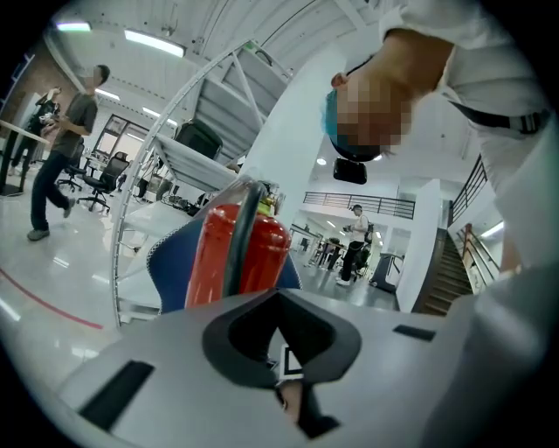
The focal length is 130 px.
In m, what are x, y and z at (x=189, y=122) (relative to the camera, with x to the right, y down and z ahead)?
(-0.487, -0.564, 0.542)

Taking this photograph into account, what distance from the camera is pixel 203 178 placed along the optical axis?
104.2 centimetres

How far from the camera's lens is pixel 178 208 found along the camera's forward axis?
1230 mm

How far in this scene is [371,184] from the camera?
4.941 m

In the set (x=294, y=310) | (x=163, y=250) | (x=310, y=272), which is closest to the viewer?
(x=294, y=310)

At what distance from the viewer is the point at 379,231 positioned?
4.341 m

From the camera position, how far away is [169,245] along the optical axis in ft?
0.960

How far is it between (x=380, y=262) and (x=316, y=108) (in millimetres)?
4076

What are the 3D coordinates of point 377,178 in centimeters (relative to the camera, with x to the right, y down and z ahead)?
(432.2, -195.3, 477.8)

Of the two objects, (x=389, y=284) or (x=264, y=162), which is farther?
(x=389, y=284)

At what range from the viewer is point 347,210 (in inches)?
217.01

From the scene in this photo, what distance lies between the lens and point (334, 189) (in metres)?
6.204

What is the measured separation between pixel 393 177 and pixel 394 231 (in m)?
2.307

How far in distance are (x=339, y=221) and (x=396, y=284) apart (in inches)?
141.51

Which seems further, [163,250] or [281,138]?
[281,138]

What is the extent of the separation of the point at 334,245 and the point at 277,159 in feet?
11.077

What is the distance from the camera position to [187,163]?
0.728 metres
